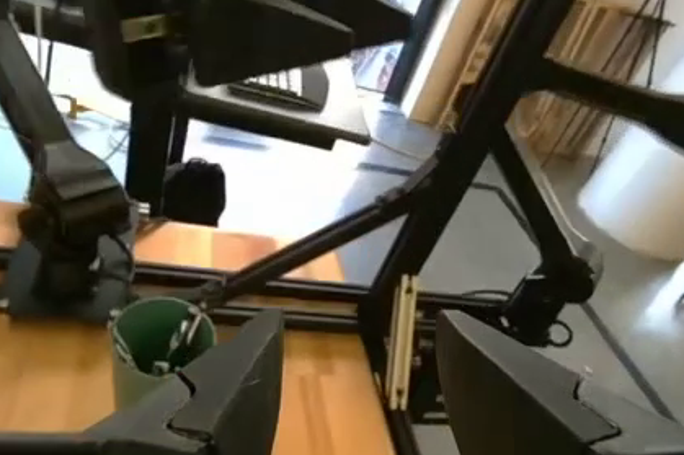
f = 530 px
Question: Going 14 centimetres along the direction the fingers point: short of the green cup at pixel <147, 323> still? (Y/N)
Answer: Y

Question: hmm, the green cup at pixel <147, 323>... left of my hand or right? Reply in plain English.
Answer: Relative to the gripper, the green cup at pixel <147, 323> is on the left.

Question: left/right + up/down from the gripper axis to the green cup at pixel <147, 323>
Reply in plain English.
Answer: To line the gripper up with the green cup at pixel <147, 323> in its own frame, it should move 15.3 centimetres left and 17.0 centimetres down.

